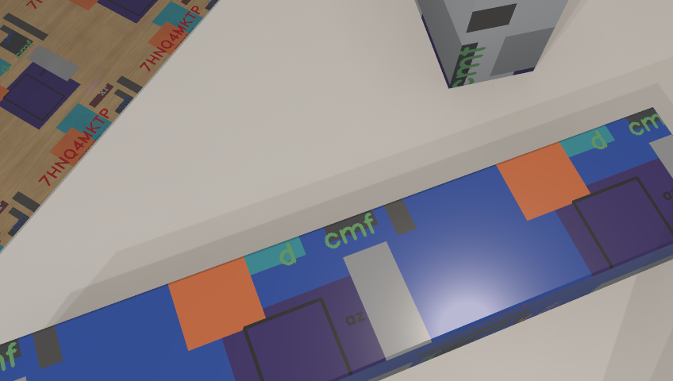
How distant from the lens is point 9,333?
0.721 ft

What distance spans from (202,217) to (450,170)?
0.093m

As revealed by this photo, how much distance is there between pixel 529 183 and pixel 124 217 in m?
0.140

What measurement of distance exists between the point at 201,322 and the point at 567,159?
0.122 metres

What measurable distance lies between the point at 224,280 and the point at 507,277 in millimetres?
82

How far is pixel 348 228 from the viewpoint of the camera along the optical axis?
0.648ft

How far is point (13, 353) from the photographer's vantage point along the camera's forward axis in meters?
0.180

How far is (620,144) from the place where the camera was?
0.694 feet

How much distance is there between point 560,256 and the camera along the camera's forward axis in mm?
195

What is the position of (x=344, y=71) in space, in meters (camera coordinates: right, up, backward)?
(0.003, 0.048, -0.266)

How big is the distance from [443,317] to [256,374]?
0.054 metres

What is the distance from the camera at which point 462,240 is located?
19.7 centimetres

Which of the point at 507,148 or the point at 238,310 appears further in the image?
the point at 507,148

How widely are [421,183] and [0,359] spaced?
147 millimetres

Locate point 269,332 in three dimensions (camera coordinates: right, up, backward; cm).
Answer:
(-1.9, -3.9, -18.4)

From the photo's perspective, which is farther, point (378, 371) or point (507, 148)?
point (507, 148)

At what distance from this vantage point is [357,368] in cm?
18.0

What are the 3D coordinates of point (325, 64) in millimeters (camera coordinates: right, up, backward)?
(-4, 51, -268)

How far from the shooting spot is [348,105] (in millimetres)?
260

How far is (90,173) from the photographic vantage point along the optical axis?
245 millimetres
